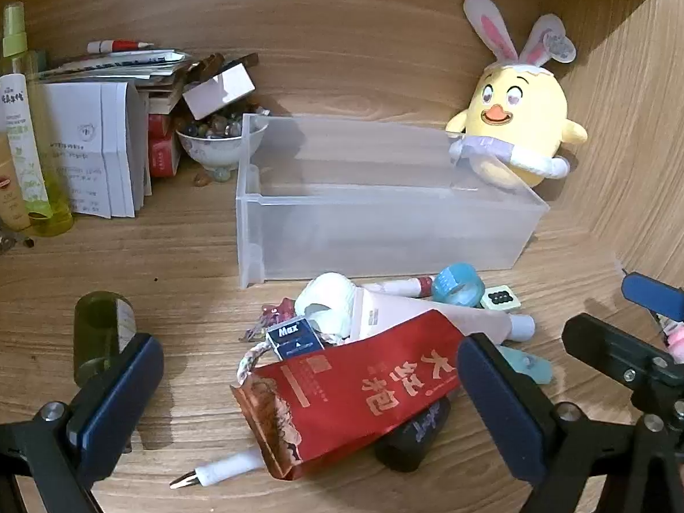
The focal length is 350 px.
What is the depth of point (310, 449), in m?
0.131
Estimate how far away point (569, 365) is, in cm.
21.0
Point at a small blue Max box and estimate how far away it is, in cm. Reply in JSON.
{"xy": [296, 336], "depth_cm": 20.9}
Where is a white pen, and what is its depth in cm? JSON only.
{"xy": [219, 471], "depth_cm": 14.1}
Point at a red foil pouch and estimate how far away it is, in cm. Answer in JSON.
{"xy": [357, 394], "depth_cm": 16.0}
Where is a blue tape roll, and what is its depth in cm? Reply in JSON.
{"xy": [458, 284], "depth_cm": 23.3}
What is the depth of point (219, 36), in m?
0.370
